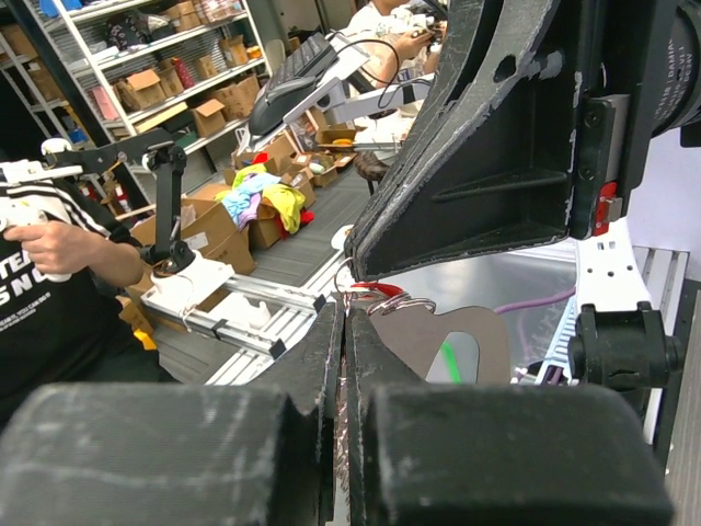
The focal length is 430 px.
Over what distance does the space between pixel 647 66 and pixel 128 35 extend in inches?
154.97

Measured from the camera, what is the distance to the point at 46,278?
716 mm

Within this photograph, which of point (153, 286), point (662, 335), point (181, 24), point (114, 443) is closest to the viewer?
point (114, 443)

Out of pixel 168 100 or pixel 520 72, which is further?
pixel 168 100

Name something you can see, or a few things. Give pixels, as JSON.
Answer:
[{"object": "flat grey tag", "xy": [482, 329]}]

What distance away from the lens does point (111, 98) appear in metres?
3.026

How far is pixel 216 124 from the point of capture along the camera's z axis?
3645 mm

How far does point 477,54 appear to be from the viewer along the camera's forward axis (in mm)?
150

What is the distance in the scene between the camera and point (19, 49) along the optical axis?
331.9 cm

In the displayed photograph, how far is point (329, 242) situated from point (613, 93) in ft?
8.028

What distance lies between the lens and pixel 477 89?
14.1 centimetres

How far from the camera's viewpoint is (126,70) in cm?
323.7

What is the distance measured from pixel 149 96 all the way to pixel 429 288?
10.618 feet

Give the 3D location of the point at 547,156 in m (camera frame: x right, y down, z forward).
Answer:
(0.071, -0.039, 0.156)

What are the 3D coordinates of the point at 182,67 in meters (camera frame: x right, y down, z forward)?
(-1.385, -1.593, 3.470)

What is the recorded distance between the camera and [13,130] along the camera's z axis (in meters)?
3.541

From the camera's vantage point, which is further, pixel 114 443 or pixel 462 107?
pixel 462 107

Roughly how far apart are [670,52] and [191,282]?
2.748ft
